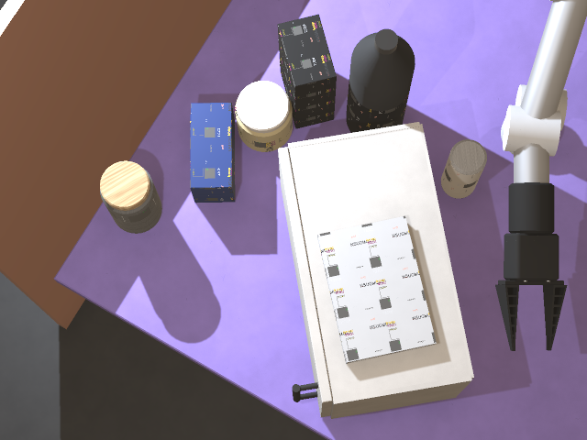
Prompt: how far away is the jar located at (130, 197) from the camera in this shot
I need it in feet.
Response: 5.9

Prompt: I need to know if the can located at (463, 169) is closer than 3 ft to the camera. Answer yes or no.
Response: No

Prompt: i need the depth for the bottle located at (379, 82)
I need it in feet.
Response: 5.7

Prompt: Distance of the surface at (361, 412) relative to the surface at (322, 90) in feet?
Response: 1.5

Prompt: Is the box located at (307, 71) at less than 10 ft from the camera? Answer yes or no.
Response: Yes

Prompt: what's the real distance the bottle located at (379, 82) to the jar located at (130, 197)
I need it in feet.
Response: 1.3

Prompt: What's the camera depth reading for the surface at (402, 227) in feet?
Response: 5.6

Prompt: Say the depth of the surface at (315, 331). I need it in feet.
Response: 5.6

